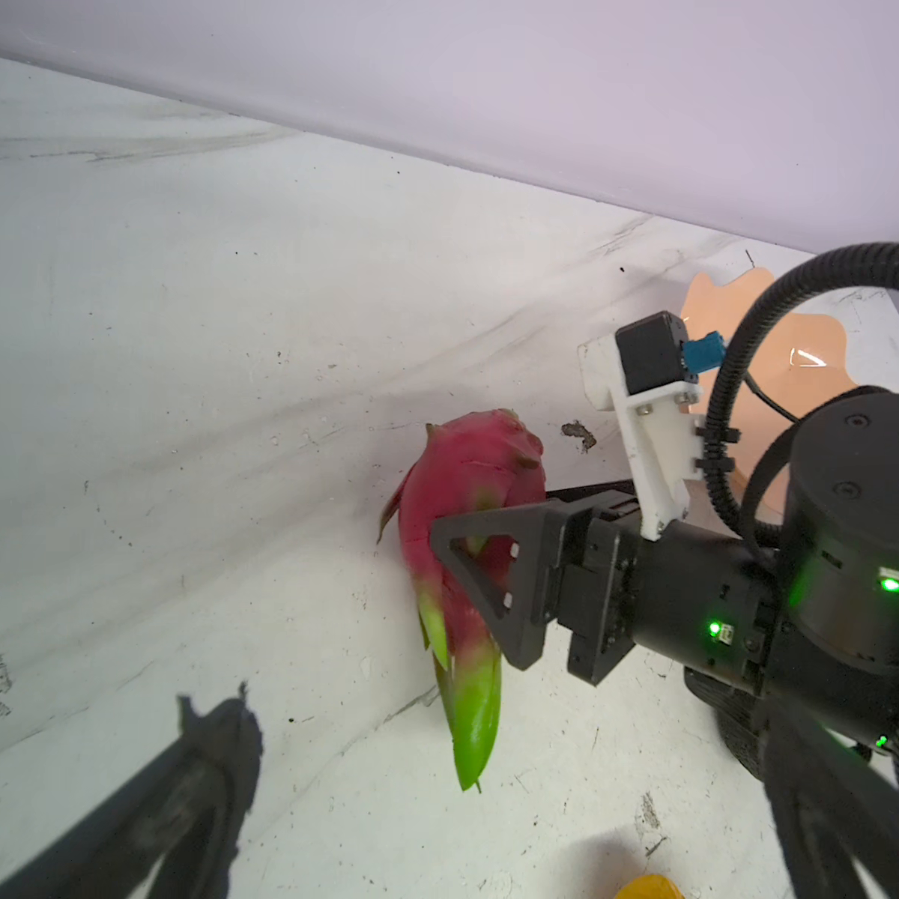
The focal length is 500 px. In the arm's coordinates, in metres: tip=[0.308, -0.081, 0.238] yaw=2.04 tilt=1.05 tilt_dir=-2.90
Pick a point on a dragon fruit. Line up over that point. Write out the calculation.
Dragon fruit: at (473, 482)
Spot straight below the gripper: (369, 750)
Gap right in the picture ≈ 0.025 m
Gap up in the picture ≈ 0.112 m
Picture right, in the arm's axes = (cos(yaw), sin(yaw)) = (cos(2.04), sin(2.04)) = (-0.452, 0.892)
Picture up, in the arm's axes = (-sin(yaw), cos(yaw)) = (-0.892, -0.452)
Move = gap right · picture right + gap up · picture up = 0.025 · (-0.452, 0.892) + 0.112 · (-0.892, -0.452) = (-0.111, -0.028) m
New position = tip + move = (0.308, -0.081) + (-0.111, -0.028) = (0.197, -0.109) m
Length of the move = √((-0.111)² + (-0.028)²) = 0.114 m
Lined up already (within 0.02 m)? 0.114 ≥ 0.02, so no
